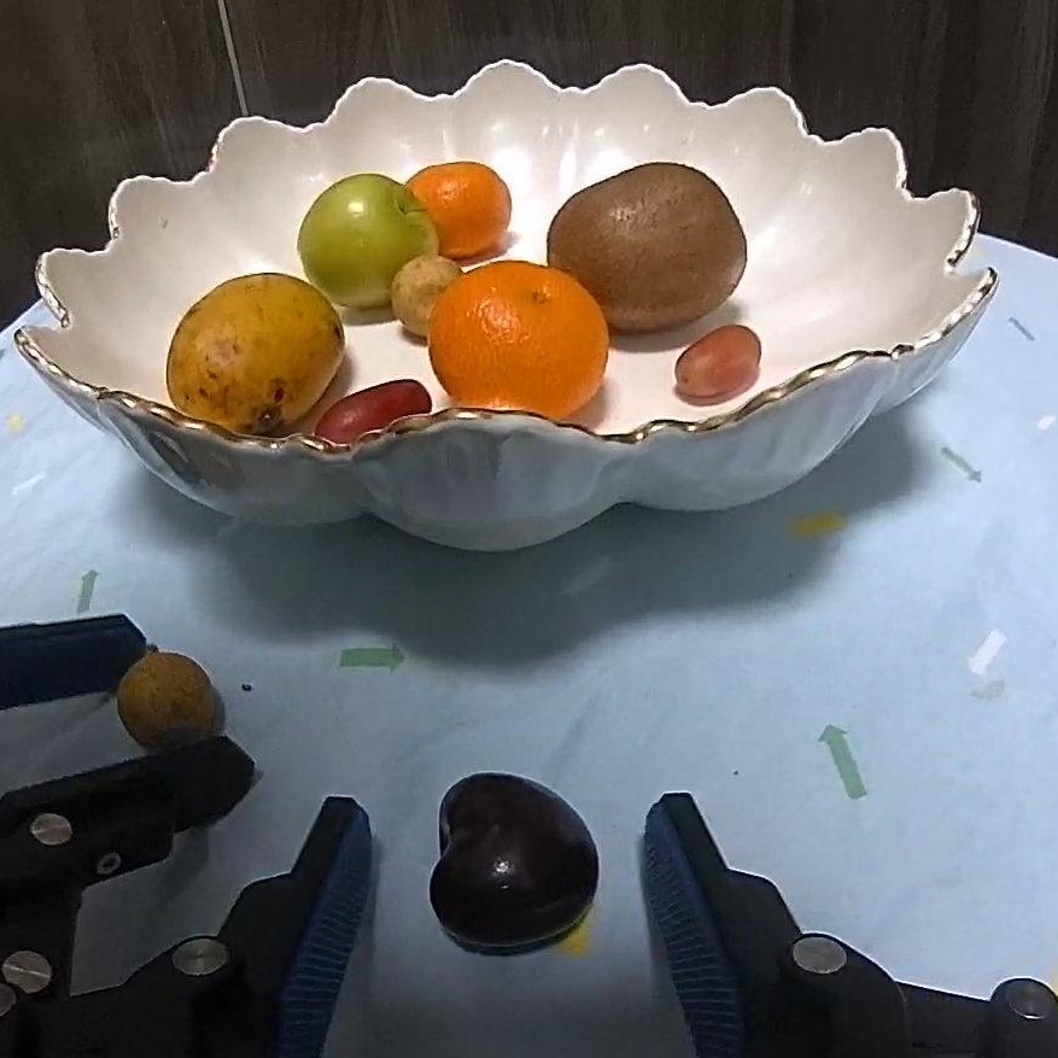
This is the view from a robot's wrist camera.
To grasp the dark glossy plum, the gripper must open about 1 inch.
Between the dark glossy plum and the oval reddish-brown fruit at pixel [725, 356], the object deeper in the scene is the oval reddish-brown fruit.
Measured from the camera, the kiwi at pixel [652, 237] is 7 inches away.
